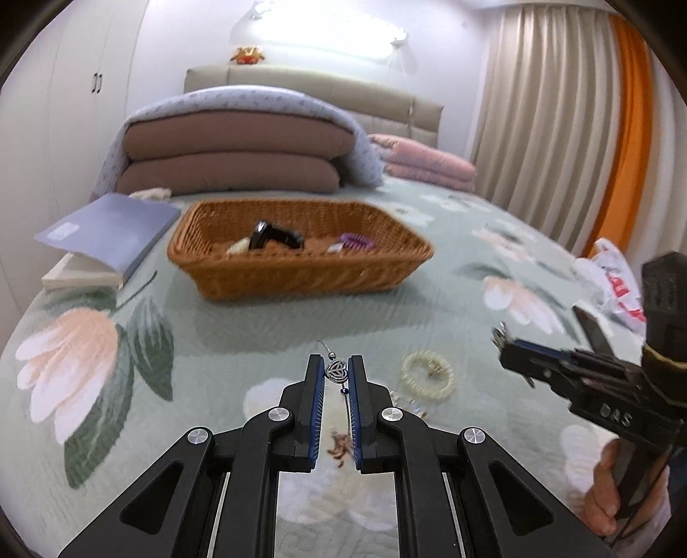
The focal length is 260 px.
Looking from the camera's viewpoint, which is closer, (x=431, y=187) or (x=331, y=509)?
(x=331, y=509)

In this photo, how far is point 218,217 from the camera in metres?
0.332

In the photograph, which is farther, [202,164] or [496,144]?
[496,144]

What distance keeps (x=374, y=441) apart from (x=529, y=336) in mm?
327

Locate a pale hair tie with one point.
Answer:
(427, 374)

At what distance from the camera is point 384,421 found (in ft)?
0.247

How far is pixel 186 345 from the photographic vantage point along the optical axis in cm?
19.8

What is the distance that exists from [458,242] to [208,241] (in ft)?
1.598

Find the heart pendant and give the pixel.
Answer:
(336, 371)

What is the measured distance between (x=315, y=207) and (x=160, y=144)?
453 mm

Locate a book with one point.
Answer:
(107, 234)

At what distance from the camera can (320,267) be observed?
0.245 m

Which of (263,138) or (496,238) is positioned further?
(496,238)

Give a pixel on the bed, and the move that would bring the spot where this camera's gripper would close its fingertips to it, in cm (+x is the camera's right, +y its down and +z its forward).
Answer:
(241, 326), offset (-8.9, -0.5, 9.9)

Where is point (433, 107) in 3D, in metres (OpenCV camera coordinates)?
(0.727, -1.437, 1.576)

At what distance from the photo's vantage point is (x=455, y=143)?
1.942 m

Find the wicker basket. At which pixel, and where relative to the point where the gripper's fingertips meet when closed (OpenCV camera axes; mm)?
[301,262], offset (-32, -61, 94)

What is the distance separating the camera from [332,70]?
1.353 meters

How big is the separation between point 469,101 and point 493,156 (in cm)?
62.6

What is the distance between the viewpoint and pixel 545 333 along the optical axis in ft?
0.969

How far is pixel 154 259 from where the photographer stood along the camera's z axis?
11.66 inches

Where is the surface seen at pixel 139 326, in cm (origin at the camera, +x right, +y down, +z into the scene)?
(-18.9, 3.1, 19.9)
